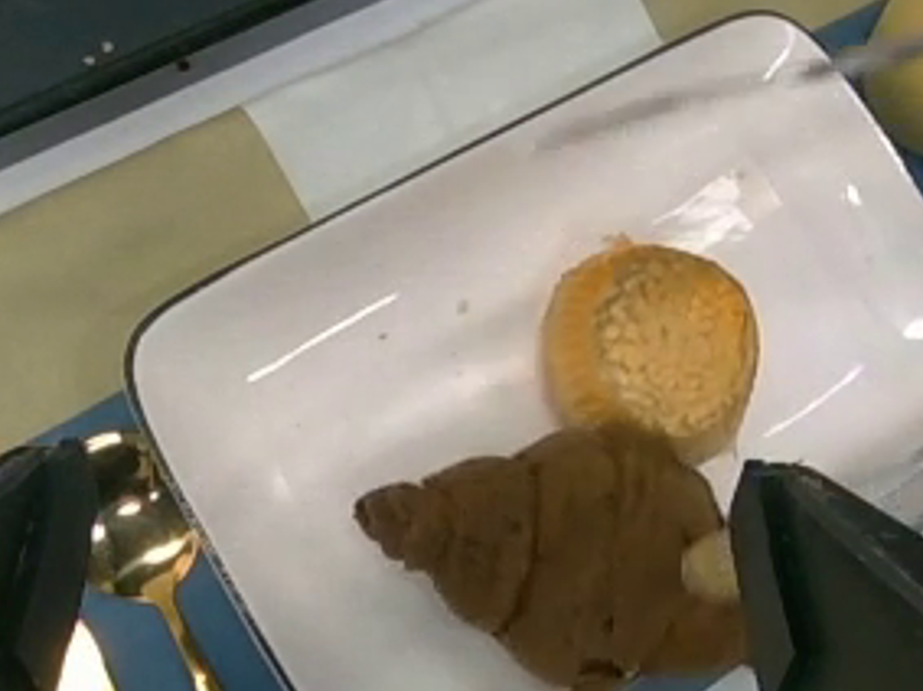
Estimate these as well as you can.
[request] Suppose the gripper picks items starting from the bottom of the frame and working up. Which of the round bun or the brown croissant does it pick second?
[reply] the round bun
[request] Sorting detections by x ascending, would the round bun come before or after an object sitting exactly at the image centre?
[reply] after
